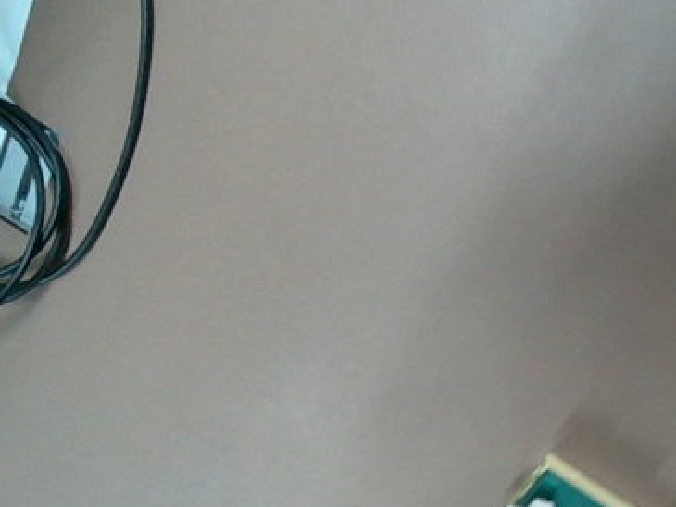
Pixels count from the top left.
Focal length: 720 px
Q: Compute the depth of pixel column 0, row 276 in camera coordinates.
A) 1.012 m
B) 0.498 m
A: B)
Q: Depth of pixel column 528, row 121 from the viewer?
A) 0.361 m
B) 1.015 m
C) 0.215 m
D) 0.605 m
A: A)
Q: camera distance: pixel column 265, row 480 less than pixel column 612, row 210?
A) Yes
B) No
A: B)
